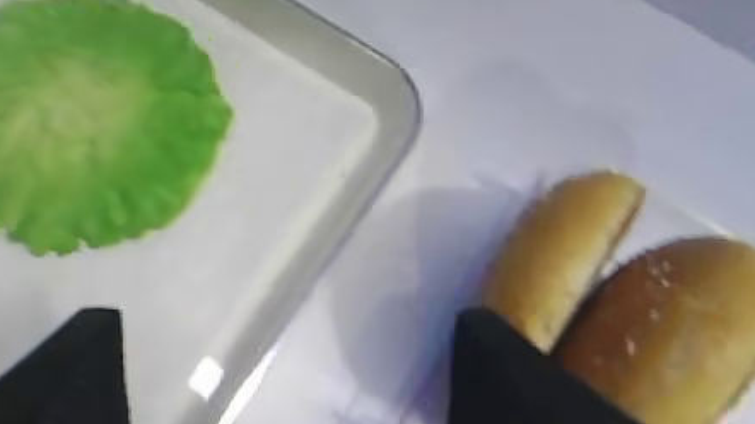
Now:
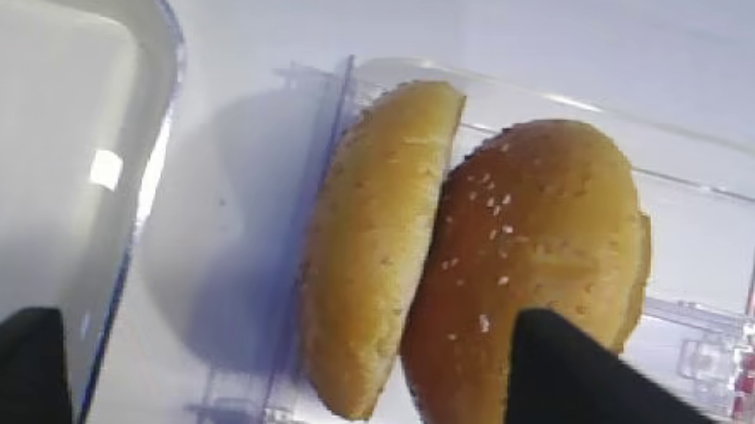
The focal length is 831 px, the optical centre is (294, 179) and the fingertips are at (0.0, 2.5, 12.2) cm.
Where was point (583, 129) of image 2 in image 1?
[739, 243]
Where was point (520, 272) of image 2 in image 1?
[670, 312]
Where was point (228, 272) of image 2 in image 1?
[395, 315]
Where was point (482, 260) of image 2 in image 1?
[638, 303]
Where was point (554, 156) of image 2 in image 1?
[712, 250]
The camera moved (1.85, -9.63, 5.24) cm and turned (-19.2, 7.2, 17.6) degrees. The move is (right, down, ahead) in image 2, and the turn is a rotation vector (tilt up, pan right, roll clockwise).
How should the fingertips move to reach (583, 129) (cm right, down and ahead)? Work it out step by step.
Same point in image 1: (739, 243)
Lens distortion: small
Corrected for the turn = (739, 243) rotated by (19.2, -7.2, -17.6) degrees = (590, -156)
Shift in y = -156 - 129 = -285 px
Pixels from centre = -156 - 179 = -335 px
Depth = (focal length × move down - pixels from centre × move ahead) / shift = (831 × (-9.63) - (-335) × 5.24) / (-285) = (-8002.53 - (-1755.4)) / (-285) = -6247.13 / (-285) = 21.9 cm
Right of the camera = (x - centre x) × depth / focal length = (583 - 294) × 21.9 / 831 = 7.6 cm
Down from the camera = (y - centre y) × depth / focal length = (129 - 179) × 21.9 / 831 = -1.3 cm
Offset = (right, down, depth) - fingertips = (7.6, -1.3, 21.9) - (0.0, 2.5, 12.2) = (7.6, -3.8, 9.7) cm
Is that point where the fingertips would close? no
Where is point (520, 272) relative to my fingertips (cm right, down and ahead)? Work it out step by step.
Same point in image 1: (670, 312)
Lens distortion: small
Corrected for the turn = (670, 312) rotated by (19.2, -7.2, -17.6) degrees = (538, -67)
Shift in y = -67 - 272 = -339 px
Pixels from centre = -67 - 179 = -246 px
Depth = (focal length × move down - pixels from centre × move ahead) / shift = (831 × (-9.63) - (-246) × 5.24) / (-339) = (-8002.53 - (-1289.04)) / (-339) = -6713.49 / (-339) = 19.8 cm
Right of the camera = (x - centre x) × depth / focal length = (520 - 294) × 19.8 / 831 = 5.4 cm
Down from the camera = (y - centre y) × depth / focal length = (272 - 179) × 19.8 / 831 = 2.2 cm
Offset = (right, down, depth) - fingertips = (5.4, 2.2, 19.8) - (0.0, 2.5, 12.2) = (5.4, -0.3, 7.6) cm
Is that point where the fingertips would close? no
